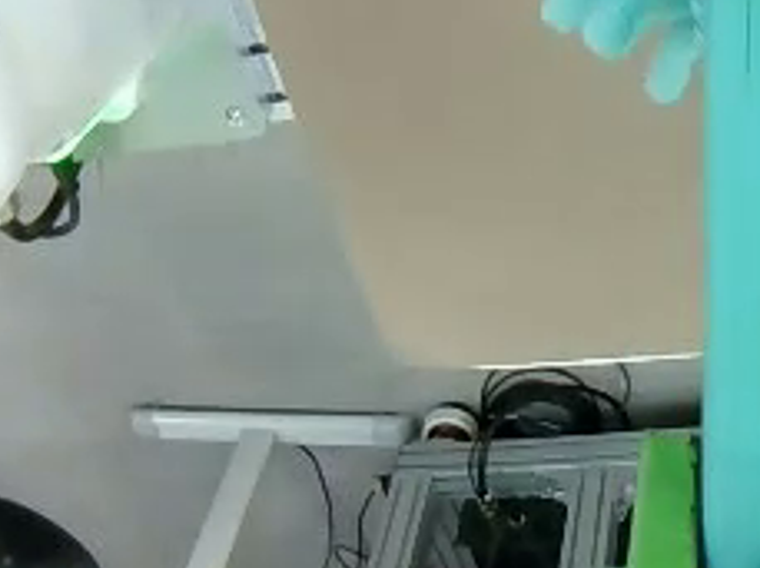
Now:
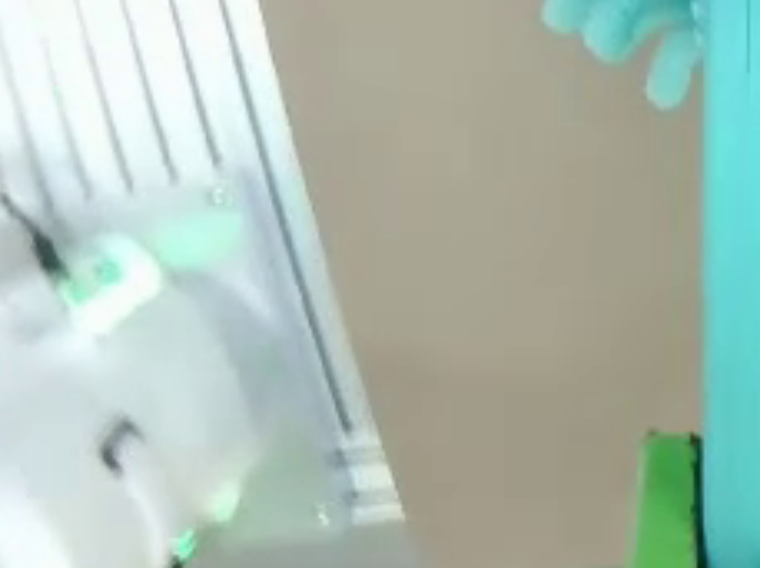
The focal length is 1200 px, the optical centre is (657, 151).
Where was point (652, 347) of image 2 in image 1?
out of view
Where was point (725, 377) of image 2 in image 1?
moved
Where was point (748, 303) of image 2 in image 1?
moved
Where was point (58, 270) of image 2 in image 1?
out of view
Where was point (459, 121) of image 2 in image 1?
out of view
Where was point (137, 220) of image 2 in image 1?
out of view
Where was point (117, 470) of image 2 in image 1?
out of view
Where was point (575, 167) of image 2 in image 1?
out of view
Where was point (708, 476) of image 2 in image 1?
on the gripper
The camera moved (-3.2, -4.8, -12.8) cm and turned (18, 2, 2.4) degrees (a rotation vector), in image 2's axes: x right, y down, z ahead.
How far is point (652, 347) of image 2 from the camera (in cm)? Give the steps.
Match in image 1: out of view, so can't triangulate
Depth ≈ 53.2 cm
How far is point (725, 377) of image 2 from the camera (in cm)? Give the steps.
Match in image 1: it moved, so can't triangulate
Depth ≈ 12.6 cm
